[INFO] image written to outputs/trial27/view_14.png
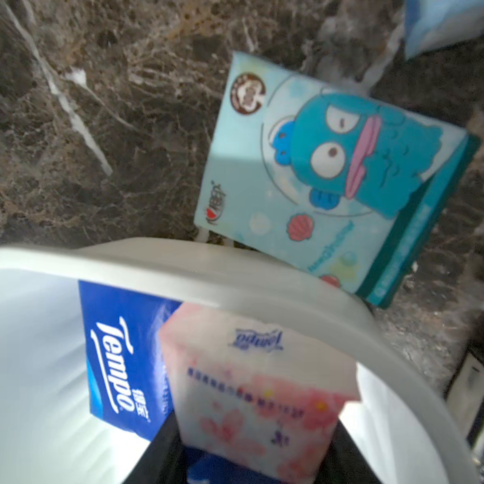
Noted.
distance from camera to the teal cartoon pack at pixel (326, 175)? 80 millimetres
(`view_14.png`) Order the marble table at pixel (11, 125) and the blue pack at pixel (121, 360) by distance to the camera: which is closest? The blue pack
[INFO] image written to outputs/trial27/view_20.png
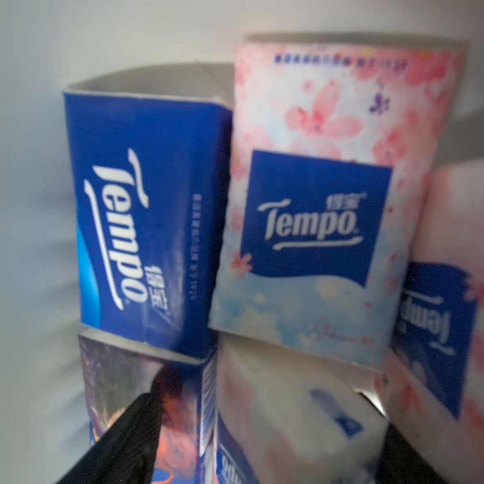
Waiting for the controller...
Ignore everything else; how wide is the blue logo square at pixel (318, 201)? 32 millimetres
